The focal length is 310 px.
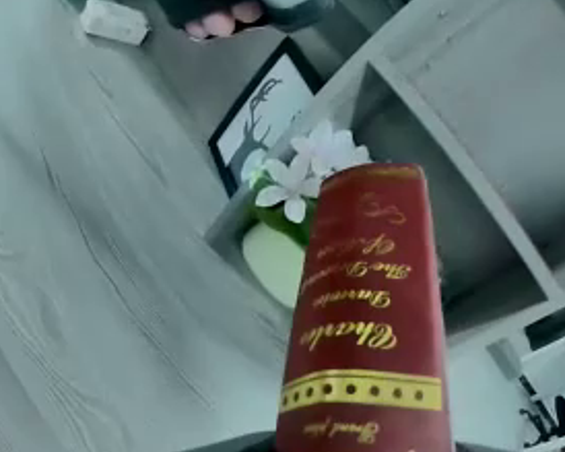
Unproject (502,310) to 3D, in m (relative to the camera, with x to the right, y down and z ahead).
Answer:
(0.194, 0.073, 0.224)

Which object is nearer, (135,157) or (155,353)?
(155,353)

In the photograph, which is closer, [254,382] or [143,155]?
[254,382]

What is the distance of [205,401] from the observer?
0.835 feet

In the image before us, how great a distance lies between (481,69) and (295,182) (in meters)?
0.223

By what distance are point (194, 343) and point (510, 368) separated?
3.833 metres

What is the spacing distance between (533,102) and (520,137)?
3.9cm

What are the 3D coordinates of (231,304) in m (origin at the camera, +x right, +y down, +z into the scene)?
(-0.057, 0.084, 0.342)

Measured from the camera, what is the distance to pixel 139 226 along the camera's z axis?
33.7 centimetres

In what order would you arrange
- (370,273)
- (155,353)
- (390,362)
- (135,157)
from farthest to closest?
(135,157)
(155,353)
(370,273)
(390,362)

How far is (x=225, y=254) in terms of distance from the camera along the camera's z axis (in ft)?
1.258

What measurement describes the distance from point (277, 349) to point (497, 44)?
403mm

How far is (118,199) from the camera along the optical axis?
340 millimetres

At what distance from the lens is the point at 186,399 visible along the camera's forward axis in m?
0.247

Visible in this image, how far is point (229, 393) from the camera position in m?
0.272

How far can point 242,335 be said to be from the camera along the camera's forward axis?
324 mm

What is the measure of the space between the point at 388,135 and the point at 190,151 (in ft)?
0.915

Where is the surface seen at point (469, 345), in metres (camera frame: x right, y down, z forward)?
(0.165, 0.107, 0.231)

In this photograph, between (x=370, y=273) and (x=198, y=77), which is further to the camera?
(x=198, y=77)

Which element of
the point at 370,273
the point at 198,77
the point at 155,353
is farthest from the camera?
the point at 198,77

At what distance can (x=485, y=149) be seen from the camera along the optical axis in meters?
0.281

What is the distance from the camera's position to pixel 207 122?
50.2 cm

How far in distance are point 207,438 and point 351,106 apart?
0.322 m
